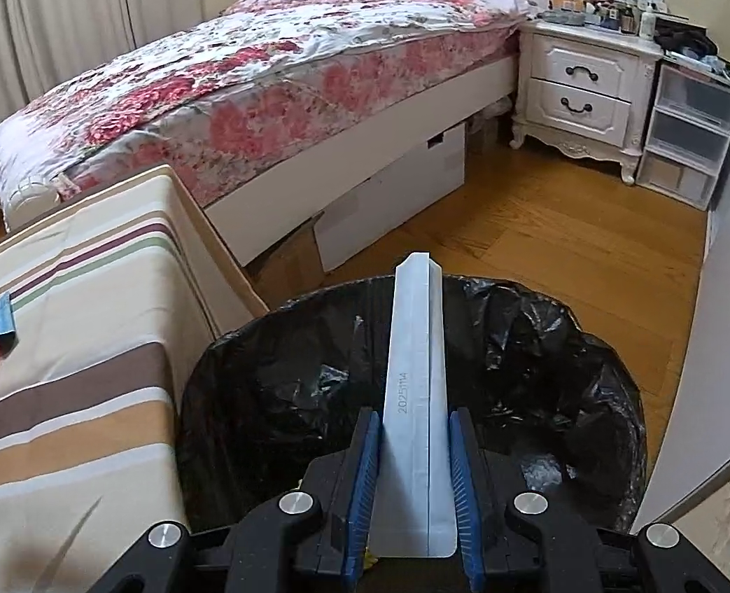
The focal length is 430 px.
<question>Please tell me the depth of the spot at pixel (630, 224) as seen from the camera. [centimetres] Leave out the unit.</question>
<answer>122.7</answer>
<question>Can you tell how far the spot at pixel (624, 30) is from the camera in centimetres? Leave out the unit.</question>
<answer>121.3</answer>
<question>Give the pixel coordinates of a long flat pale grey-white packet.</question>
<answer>(415, 410)</answer>
